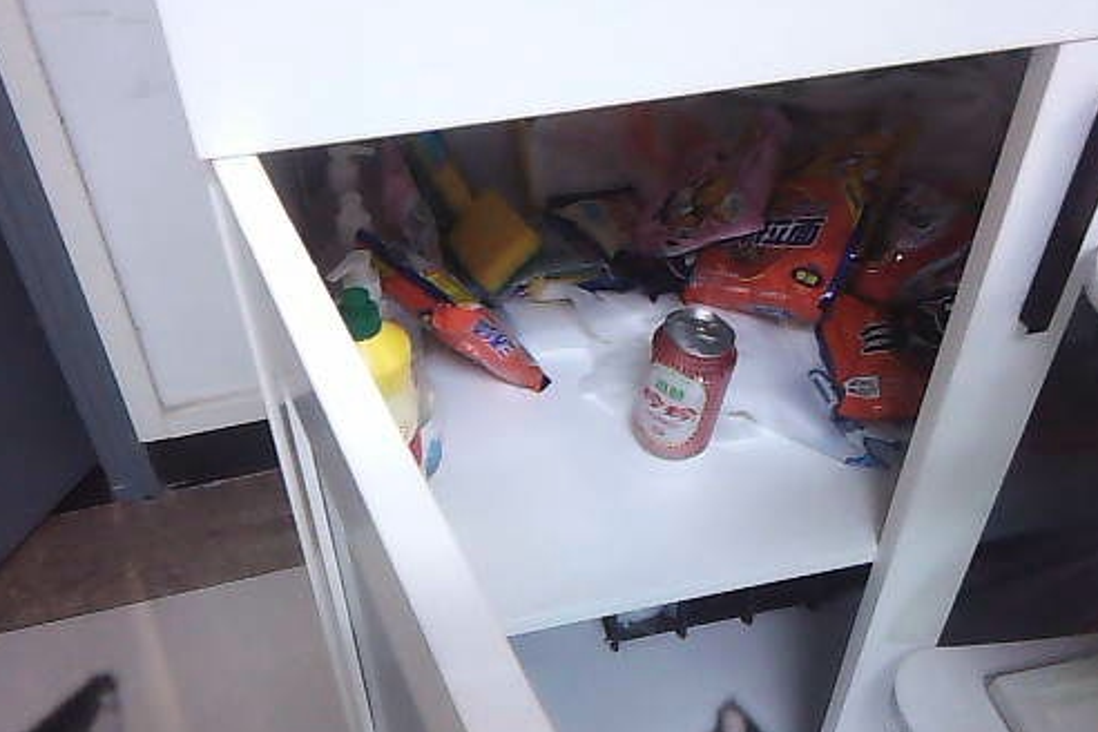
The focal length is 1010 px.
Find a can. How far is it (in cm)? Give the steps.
Position in the image: (695, 344)
Edge pixels: (667, 456), (704, 308)
Apparent size = √((704 - 667)² + (456 - 308)²) = 153 px
Actual size ≈ 12.4 cm
Depth = focal length × actual size / apparent size = 1010 × 12.4 / 153 = 81.9 cm
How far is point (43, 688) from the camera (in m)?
1.22
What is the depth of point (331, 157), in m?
0.90
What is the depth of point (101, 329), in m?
1.25
